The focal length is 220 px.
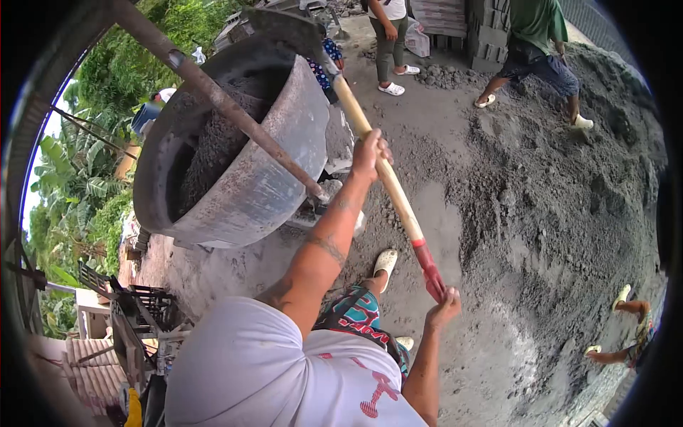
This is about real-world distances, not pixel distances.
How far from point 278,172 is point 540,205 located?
5.392 ft

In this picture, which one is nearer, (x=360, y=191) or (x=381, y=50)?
(x=360, y=191)

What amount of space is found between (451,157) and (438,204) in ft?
1.385

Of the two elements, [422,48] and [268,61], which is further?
[422,48]

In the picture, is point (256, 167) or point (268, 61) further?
point (268, 61)

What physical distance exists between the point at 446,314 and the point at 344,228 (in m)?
0.321

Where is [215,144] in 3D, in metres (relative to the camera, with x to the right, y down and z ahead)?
(-0.530, -0.330, 0.795)

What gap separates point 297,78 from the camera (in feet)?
2.440

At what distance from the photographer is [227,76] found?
1.376m

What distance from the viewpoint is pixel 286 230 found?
170.1cm

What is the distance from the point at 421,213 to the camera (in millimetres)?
1517

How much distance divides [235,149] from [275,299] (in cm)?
75.8

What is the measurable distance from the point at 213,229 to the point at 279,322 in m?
0.795

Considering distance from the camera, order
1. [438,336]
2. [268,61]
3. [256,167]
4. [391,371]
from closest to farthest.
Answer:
[391,371], [438,336], [256,167], [268,61]

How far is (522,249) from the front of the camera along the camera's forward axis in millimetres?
1168

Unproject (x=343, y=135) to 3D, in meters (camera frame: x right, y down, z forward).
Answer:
(0.025, -0.463, 1.124)

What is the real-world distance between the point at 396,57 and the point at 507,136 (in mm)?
1308

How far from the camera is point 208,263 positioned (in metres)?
1.953

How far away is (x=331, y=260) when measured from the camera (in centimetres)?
40.5

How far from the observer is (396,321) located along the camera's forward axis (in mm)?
1360

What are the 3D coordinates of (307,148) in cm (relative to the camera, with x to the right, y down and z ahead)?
(-14.2, -32.9, 95.8)

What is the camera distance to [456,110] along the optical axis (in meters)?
1.637

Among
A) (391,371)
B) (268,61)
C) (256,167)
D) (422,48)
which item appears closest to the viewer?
(391,371)
